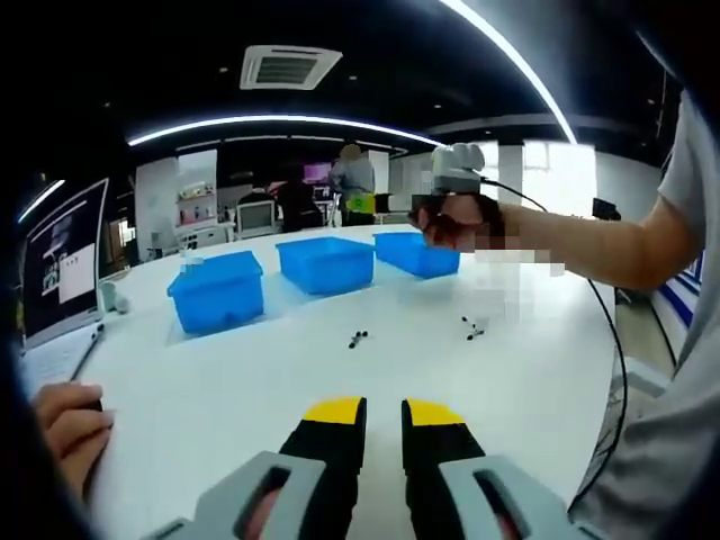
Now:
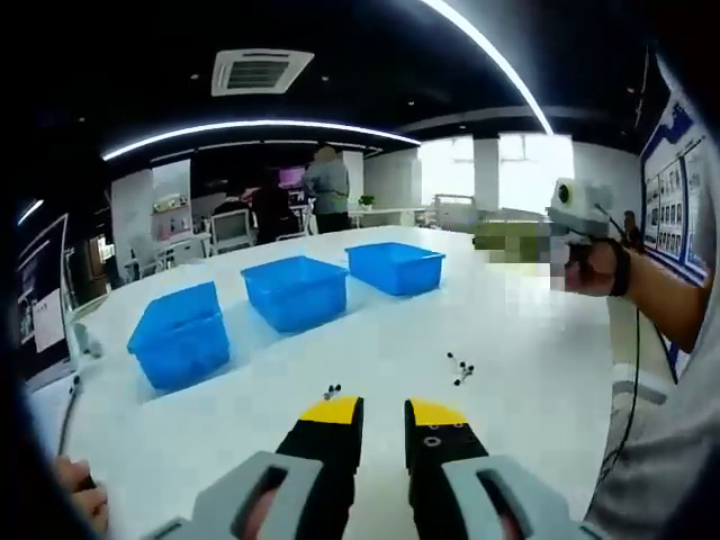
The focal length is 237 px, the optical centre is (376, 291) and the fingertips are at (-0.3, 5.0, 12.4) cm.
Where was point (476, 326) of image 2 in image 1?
[489, 304]
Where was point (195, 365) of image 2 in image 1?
[229, 315]
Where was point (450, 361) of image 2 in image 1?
[464, 324]
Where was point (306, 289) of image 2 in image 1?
[336, 261]
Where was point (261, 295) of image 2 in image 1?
[295, 263]
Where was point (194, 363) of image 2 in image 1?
[228, 314]
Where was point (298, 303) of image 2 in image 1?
[328, 271]
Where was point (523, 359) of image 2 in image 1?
[530, 340]
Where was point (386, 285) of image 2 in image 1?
[409, 266]
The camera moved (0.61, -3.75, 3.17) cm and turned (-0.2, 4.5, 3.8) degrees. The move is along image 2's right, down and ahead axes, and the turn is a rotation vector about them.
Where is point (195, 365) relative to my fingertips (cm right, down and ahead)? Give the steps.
In image 1: (229, 315)
Lens distortion: too large to triangulate
Depth ≈ 18.5 cm
Right of the camera ≈ -18.8 cm
Down from the camera ≈ 7.6 cm
Offset = (right, down, depth) − fingertips = (-18.8, 7.6, 18.5) − (-0.3, 5.0, 12.4) = (-18.5, 2.6, 6.1) cm
Between the fingers? no
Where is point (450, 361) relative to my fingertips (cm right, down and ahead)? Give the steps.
In image 1: (464, 324)
Lens distortion: small
Corrected for the turn = (464, 324) rotated by (0.2, -4.5, -3.8) degrees = (445, 317)
Shift in y = 317 − 361 = -44 px
Pixels from centre = 317 − 291 = 26 px
Depth = (focal length × move down − pixels from centre × move ahead) ÷ shift = (237 × (-3.75) − 26 × 3.17) ÷ (-44) = (-888.75 − 82.42) ÷ (-44) = -971.17 ÷ (-44) = 22.1 cm
Right of the camera ≈ 7.4 cm
Down from the camera ≈ 7.0 cm
Offset = (right, down, depth) − fingertips = (7.4, 7.0, 22.1) − (-0.3, 5.0, 12.4) = (7.7, 2.0, 9.7) cm
Between the fingers? no
